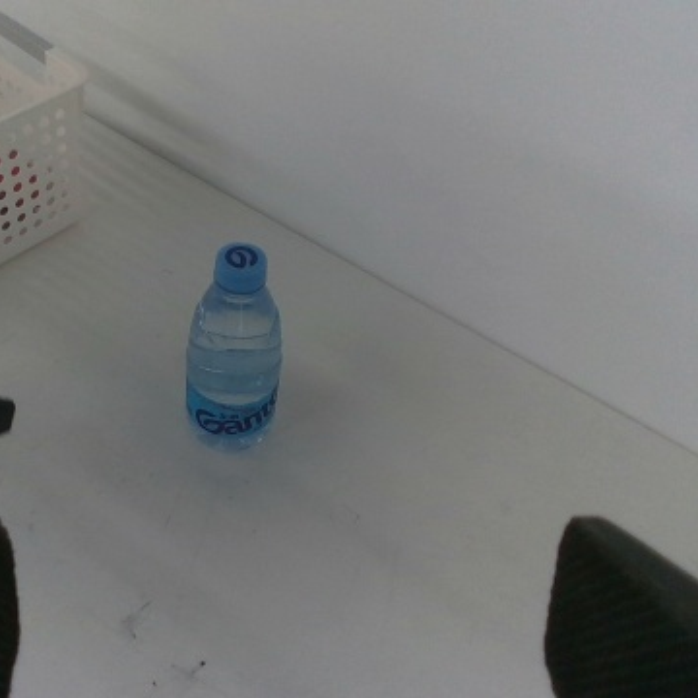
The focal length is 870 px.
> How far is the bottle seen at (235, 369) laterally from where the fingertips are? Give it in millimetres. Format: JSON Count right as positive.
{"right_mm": -7}
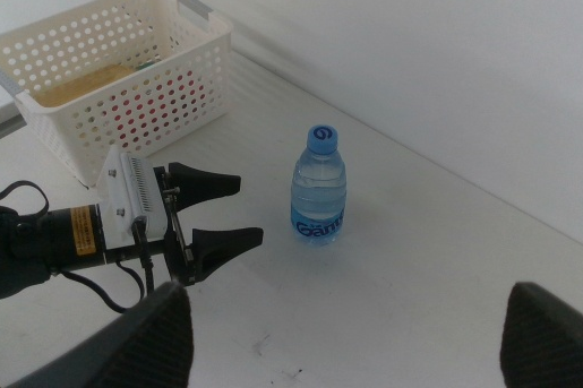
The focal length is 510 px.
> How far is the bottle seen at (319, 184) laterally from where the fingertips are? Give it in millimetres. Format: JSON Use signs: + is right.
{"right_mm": -7}
